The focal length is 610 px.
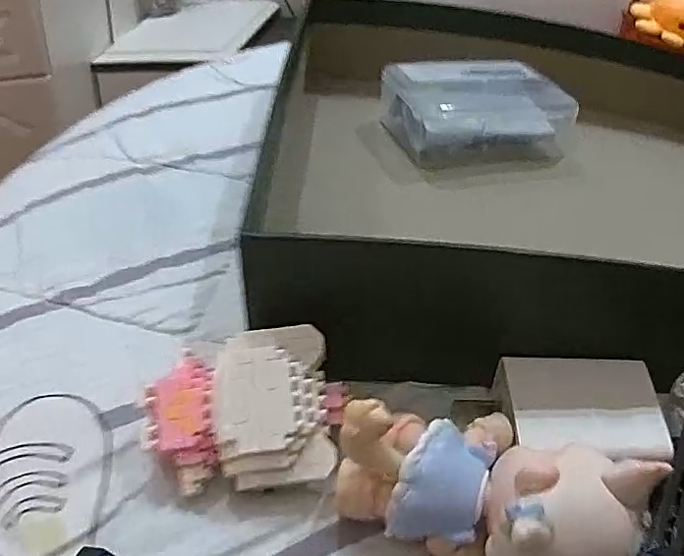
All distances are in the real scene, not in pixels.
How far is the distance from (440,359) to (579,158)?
0.182m

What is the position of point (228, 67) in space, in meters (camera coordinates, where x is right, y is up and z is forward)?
(-0.073, 0.138, 0.372)

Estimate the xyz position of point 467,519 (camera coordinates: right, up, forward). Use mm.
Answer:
(30, -58, 137)

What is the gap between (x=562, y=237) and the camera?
253mm

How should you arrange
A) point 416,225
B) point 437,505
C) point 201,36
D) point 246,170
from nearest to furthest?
point 437,505 < point 416,225 < point 246,170 < point 201,36

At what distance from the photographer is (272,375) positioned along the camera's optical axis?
15.6cm

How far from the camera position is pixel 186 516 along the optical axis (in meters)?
0.151

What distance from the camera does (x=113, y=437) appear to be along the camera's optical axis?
168 millimetres

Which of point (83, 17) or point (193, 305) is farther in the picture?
point (83, 17)

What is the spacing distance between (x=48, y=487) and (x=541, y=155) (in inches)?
10.82

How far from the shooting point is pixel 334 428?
0.555ft

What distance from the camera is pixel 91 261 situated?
226mm

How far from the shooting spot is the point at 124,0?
1185mm

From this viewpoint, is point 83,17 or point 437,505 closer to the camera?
point 437,505

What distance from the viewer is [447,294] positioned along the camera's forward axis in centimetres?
17.0

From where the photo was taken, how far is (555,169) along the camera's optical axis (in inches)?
11.71

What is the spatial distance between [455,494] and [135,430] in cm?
9.6

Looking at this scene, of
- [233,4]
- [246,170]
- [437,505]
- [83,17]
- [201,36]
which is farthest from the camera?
[233,4]

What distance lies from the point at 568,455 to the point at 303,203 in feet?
0.530

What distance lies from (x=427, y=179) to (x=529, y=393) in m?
0.138

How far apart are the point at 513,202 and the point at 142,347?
173mm

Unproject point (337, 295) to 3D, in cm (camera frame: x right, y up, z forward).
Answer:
(-0.1, -0.5, 17.2)

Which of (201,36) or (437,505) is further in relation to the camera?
(201,36)
